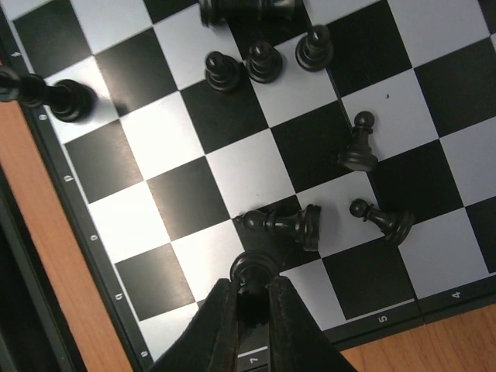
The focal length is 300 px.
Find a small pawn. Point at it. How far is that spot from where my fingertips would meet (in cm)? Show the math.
Where the fingertips would meet: at (251, 293), depth ≈ 9.5 cm
Small pawn: at (357, 158), depth ≈ 11.8 cm
Ahead = object depth − fingertip depth = 11.8 − 9.5 = 2.3 cm
Right of the fingertips ≈ 4.1 cm
Down from the fingertips ≈ -4.4 cm
Straight-line distance = √(ahead² + right² + down²) = √(2.3² + 4.1² + (-4.4)²) = 6.4 cm
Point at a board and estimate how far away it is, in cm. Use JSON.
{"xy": [173, 156], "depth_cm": 14.0}
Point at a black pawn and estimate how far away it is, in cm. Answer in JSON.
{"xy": [395, 225], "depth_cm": 11.9}
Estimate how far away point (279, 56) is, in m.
0.13
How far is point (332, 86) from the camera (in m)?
0.13
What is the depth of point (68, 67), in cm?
14.1
